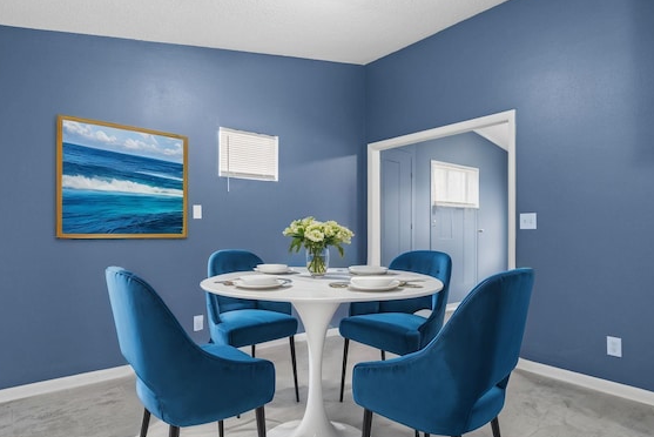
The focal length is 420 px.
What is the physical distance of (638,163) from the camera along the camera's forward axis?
268cm

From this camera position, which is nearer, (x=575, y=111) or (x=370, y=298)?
(x=370, y=298)

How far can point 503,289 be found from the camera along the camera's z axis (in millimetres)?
1278

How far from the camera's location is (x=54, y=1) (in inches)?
97.9

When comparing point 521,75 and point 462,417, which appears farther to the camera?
point 521,75

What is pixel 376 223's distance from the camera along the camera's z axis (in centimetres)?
442

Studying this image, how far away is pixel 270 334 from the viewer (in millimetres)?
2493

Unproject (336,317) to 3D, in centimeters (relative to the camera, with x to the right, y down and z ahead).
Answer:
(9, 97, 414)

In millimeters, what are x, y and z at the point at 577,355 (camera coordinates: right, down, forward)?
(1691, 927, 2922)

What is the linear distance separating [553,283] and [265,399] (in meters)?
2.38

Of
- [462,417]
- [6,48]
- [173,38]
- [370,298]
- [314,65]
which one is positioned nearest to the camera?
[462,417]

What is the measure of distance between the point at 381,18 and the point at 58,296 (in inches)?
122

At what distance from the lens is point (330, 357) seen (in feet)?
11.1

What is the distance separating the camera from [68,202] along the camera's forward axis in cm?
278

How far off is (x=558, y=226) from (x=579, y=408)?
118cm

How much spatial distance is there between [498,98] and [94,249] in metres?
3.23

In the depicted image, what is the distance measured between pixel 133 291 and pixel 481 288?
106 centimetres

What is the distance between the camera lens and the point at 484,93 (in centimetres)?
346

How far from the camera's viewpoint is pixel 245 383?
1.48 meters

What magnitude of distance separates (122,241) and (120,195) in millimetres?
333

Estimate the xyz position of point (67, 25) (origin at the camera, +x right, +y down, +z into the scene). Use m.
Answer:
(-1.72, -1.28, 2.73)

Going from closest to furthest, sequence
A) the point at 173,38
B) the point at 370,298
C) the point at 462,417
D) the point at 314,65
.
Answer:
the point at 462,417 → the point at 370,298 → the point at 173,38 → the point at 314,65
